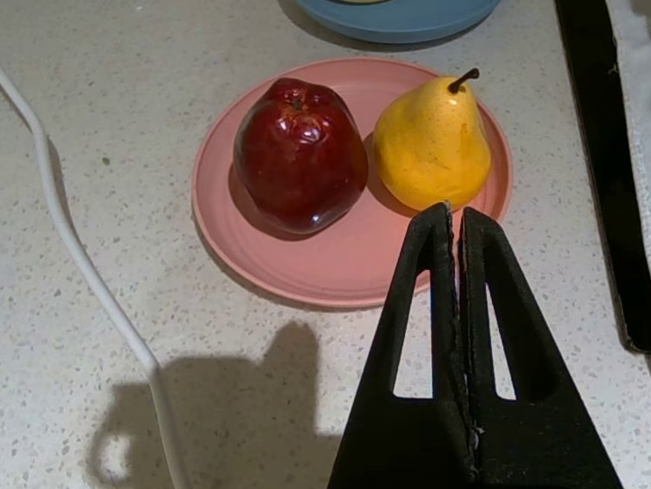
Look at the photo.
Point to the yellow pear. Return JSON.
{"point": [432, 144]}
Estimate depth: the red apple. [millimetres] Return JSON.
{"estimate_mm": 301}
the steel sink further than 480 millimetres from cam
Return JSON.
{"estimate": null}
